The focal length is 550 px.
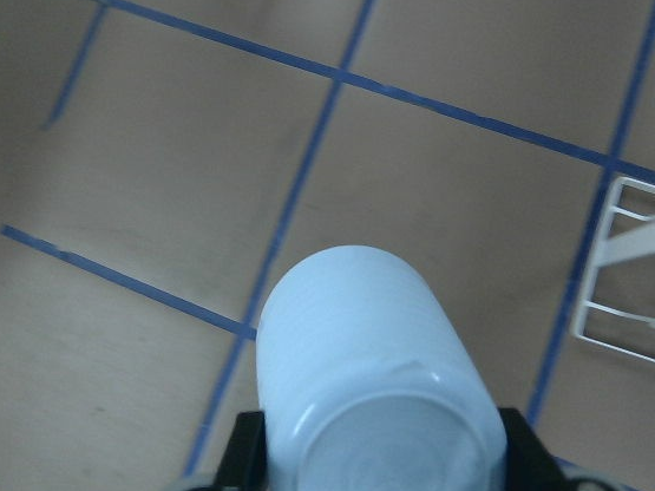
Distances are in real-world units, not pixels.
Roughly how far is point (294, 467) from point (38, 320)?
448mm

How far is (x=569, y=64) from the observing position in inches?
18.06

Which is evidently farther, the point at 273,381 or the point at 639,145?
the point at 639,145

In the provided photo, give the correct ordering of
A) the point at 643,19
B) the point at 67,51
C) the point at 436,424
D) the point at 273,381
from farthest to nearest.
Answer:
the point at 67,51 > the point at 643,19 > the point at 273,381 > the point at 436,424

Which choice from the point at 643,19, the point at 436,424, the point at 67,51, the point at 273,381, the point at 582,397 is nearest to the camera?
the point at 436,424

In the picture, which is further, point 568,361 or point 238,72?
point 238,72

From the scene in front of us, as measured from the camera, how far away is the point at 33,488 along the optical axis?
18.82 inches

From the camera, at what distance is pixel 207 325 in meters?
0.475

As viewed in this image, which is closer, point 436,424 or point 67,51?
point 436,424

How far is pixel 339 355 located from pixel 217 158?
39.0 centimetres

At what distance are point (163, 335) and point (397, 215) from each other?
0.227m

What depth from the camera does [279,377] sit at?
0.146 metres

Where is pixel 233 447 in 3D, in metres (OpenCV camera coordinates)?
(-0.023, 0.049, 0.134)

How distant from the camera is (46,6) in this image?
0.539m

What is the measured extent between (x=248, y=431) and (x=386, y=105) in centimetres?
38.2

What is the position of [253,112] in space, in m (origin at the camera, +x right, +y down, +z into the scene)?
(-0.067, -0.120, 0.494)

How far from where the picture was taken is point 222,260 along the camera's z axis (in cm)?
48.0

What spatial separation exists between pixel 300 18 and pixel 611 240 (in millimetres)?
327

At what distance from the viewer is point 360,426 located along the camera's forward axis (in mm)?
125

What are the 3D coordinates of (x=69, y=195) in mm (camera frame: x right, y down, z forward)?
(-238, -46, 510)

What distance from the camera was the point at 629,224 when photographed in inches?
17.05

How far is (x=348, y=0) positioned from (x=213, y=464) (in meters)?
0.422

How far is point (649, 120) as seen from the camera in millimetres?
443
